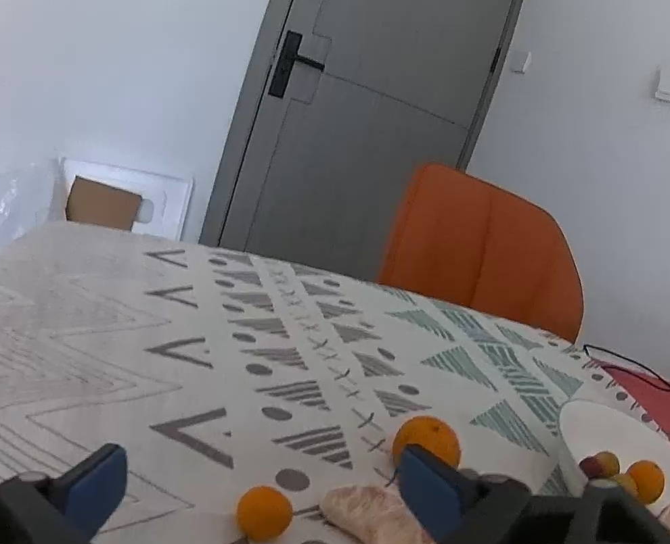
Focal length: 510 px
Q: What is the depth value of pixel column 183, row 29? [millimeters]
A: Roughly 1484mm.
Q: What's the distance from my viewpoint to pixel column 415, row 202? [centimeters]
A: Roughly 81.1cm.
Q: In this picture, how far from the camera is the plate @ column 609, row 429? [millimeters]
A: Roughly 377mm.
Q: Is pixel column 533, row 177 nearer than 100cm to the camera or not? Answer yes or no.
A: No.
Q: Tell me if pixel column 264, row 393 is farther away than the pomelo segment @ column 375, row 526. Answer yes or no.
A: Yes.
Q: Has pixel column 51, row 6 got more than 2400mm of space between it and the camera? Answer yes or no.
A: No.
